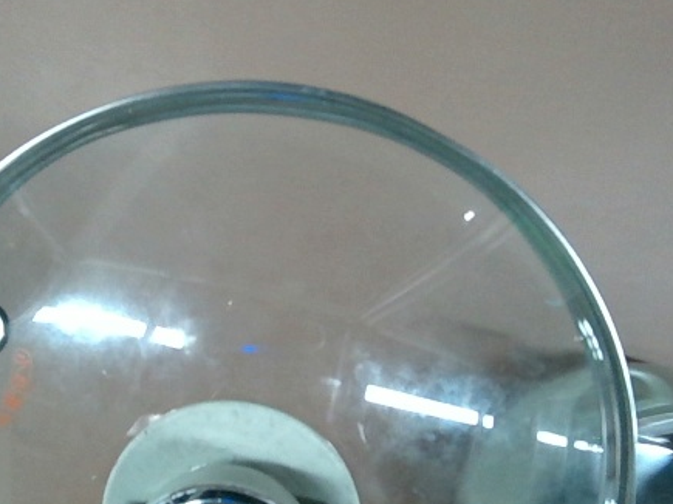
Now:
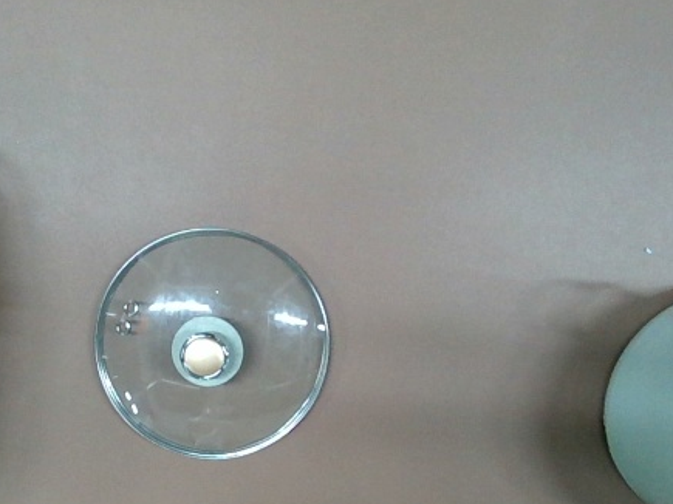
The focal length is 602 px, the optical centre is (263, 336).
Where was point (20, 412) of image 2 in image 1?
out of view
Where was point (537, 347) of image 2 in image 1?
hidden
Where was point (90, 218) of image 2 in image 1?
out of view
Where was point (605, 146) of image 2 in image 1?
[531, 163]
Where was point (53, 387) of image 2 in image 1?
out of view
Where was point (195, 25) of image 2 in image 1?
out of view
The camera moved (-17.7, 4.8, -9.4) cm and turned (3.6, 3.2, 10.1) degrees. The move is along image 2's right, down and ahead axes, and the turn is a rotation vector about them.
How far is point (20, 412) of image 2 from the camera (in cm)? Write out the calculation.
In image 1: out of view, so can't triangulate
Depth: about 63.6 cm
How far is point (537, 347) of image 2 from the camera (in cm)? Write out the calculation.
In image 1: hidden, so can't triangulate
Depth: about 62.3 cm
